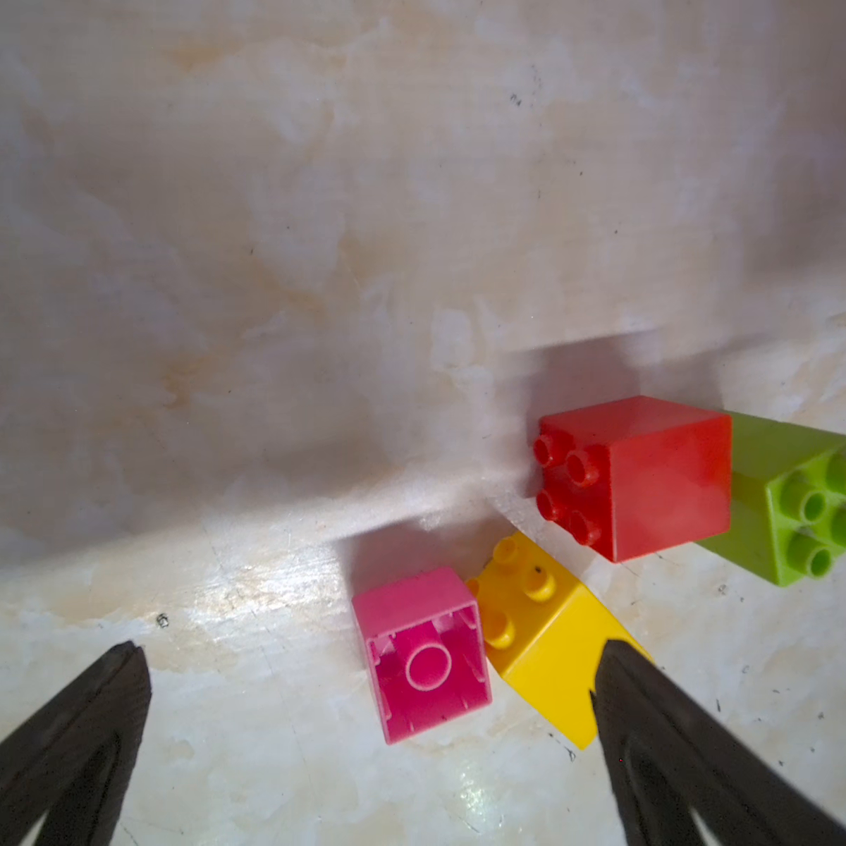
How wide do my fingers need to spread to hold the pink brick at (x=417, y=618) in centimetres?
3.2
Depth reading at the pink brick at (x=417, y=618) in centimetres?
12.5
